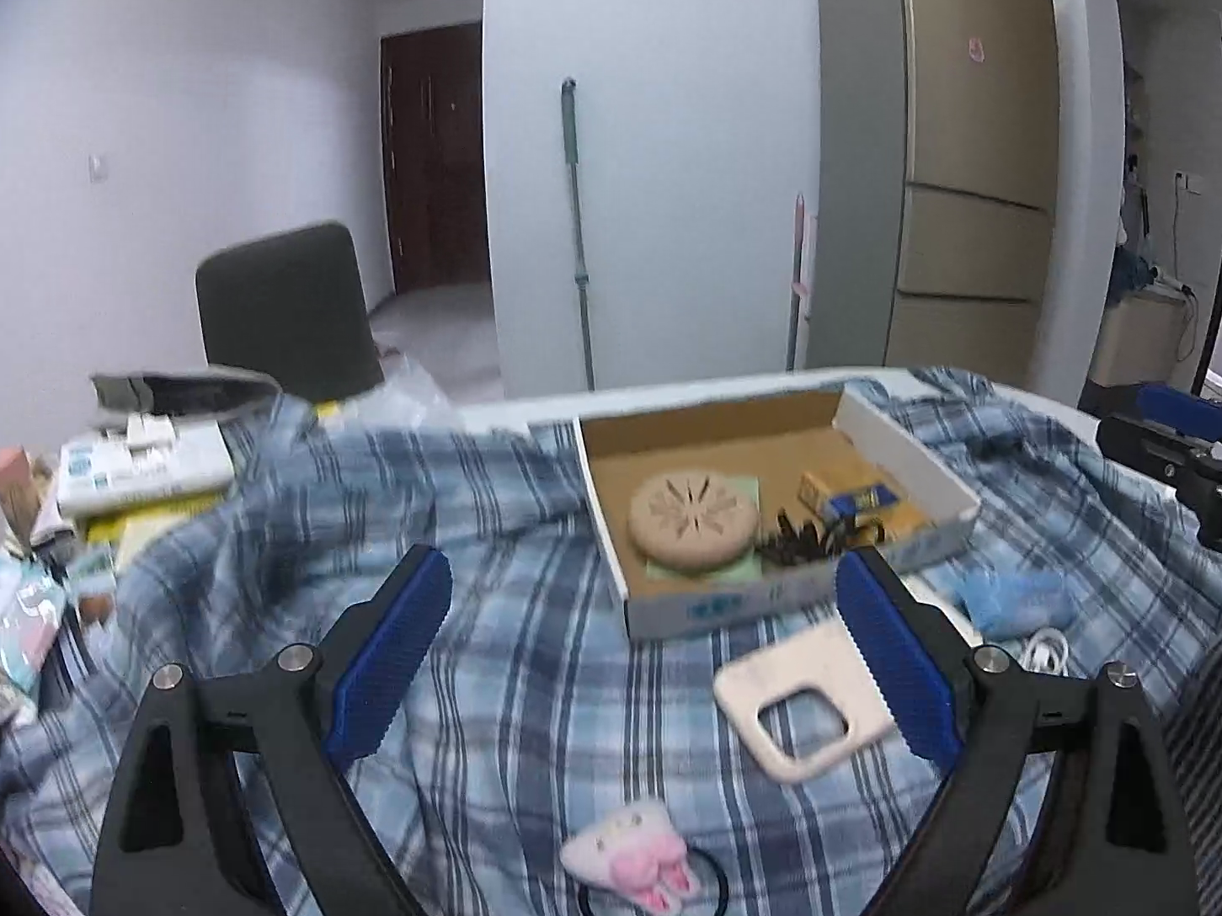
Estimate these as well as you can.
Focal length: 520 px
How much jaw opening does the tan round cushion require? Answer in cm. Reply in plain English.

In reality, the tan round cushion is 7.9 centimetres wide.

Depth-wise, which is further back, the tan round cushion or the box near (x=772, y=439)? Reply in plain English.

In this photo, of the tan round cushion and the box near (x=772, y=439), the more distant one is the box.

